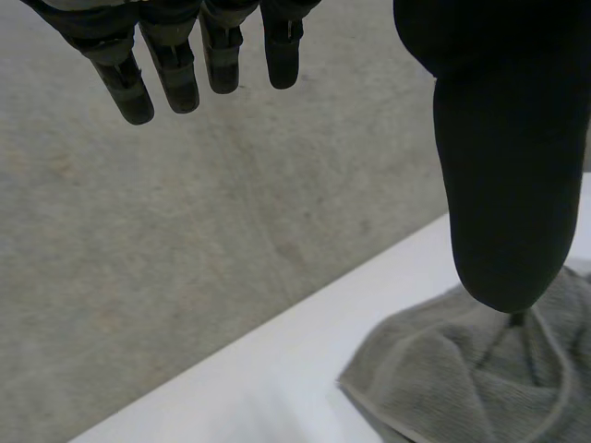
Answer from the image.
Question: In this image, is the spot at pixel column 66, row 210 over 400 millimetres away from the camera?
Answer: Yes.

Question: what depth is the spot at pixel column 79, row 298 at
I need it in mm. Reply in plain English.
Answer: Looking through the camera, the spot at pixel column 79, row 298 is about 589 millimetres away.

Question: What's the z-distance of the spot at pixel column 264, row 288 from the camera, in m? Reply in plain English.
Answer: Looking through the camera, the spot at pixel column 264, row 288 is about 0.712 metres away.

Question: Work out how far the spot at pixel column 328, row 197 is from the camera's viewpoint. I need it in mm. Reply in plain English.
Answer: In this image, the depth of the spot at pixel column 328, row 197 is roughly 750 millimetres.

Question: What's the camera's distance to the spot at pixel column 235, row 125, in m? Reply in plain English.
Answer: The estimated depth of the spot at pixel column 235, row 125 from the camera is 0.666 metres.

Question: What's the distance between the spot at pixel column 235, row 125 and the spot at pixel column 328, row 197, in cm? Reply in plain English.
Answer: The real-world distance between the spot at pixel column 235, row 125 and the spot at pixel column 328, row 197 is approximately 23.3 centimetres.

